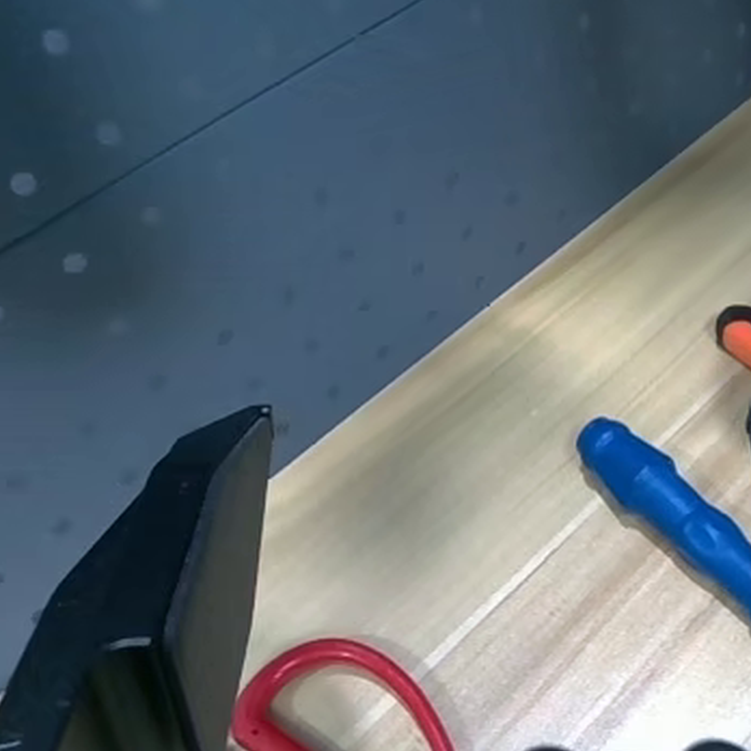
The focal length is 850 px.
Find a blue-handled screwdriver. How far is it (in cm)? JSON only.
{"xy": [642, 475], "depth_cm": 27.8}
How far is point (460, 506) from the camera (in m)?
0.302
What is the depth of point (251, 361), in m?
0.282
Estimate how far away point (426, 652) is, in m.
0.268
